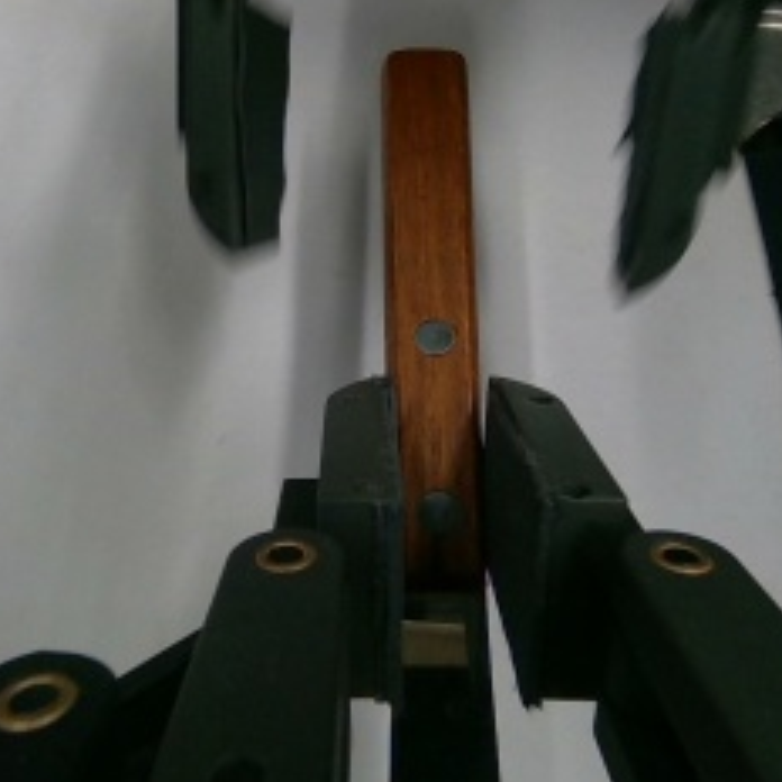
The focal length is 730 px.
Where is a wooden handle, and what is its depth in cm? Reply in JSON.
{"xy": [429, 301], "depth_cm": 10.1}
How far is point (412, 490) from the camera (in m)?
0.096
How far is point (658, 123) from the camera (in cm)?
10.4
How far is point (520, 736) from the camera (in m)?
0.138
